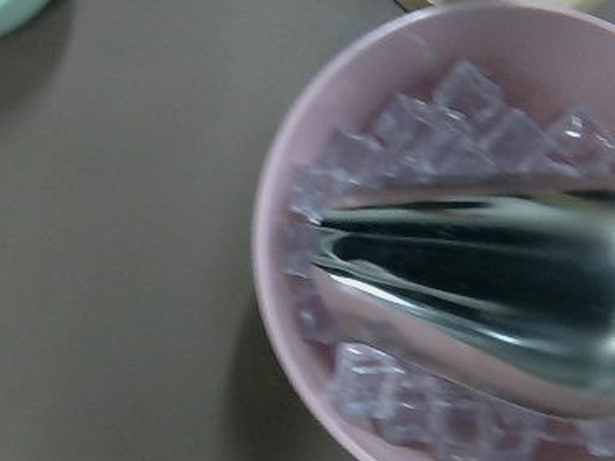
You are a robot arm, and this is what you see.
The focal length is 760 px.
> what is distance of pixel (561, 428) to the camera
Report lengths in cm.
30.4 centimetres
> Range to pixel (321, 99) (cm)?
29.6 centimetres
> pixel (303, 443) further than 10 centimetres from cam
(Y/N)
Y
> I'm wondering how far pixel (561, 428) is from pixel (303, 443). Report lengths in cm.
11.9 centimetres
